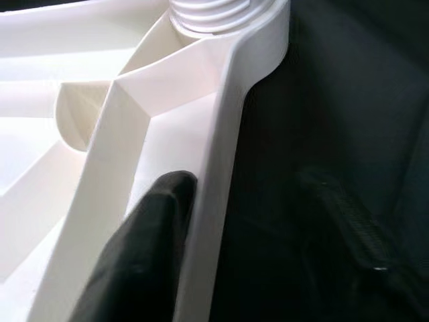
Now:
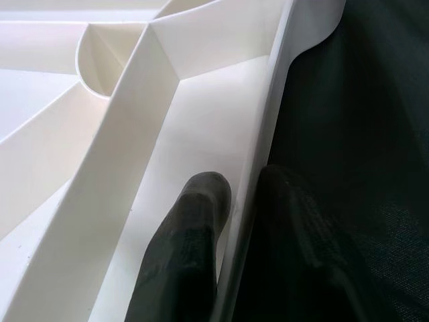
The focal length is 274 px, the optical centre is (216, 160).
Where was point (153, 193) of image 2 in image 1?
hidden
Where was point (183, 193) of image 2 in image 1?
on the gripper
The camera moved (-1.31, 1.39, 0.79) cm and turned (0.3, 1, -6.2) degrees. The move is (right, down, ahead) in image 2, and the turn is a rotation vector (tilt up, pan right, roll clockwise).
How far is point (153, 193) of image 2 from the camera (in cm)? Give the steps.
Same point in image 1: hidden, so can't triangulate
Estimated depth ≈ 12.7 cm
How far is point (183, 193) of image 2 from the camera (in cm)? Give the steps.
Same point in image 1: it moves with the camera, so can't triangulate
Estimated depth ≈ 8.3 cm
